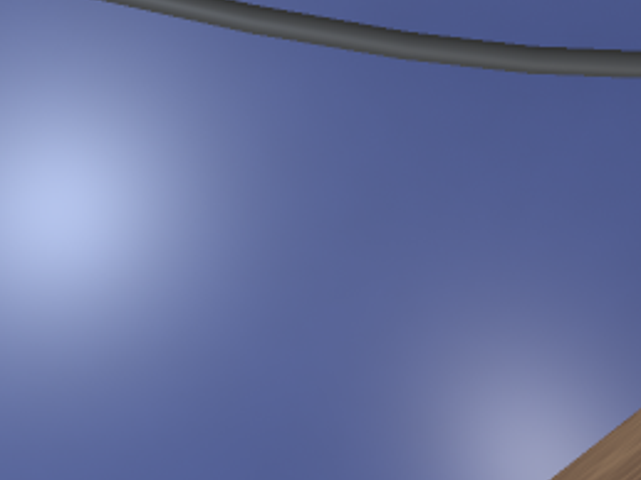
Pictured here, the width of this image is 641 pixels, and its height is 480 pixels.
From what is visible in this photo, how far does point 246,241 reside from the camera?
0.624 ft

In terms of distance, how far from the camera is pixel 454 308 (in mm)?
204

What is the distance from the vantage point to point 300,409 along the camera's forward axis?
21.3 centimetres

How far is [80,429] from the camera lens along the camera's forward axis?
0.208 m

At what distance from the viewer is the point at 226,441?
0.705 ft

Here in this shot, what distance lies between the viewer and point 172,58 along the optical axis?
17.1 cm

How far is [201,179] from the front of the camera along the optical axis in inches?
7.20
